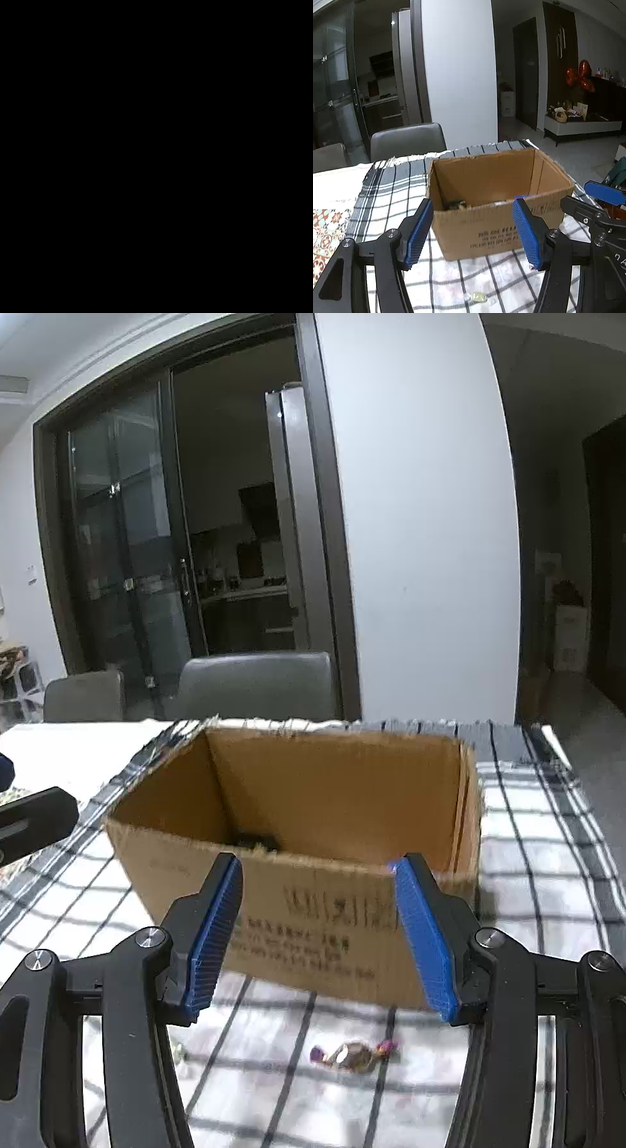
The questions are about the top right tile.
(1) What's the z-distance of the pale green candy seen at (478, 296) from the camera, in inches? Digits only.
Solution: 7.9
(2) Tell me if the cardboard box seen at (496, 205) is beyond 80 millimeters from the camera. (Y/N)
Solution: Y
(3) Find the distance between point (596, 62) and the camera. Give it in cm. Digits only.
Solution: 195.2
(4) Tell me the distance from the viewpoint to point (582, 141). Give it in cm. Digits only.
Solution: 231.8
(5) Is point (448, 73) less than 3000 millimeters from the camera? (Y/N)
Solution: Y
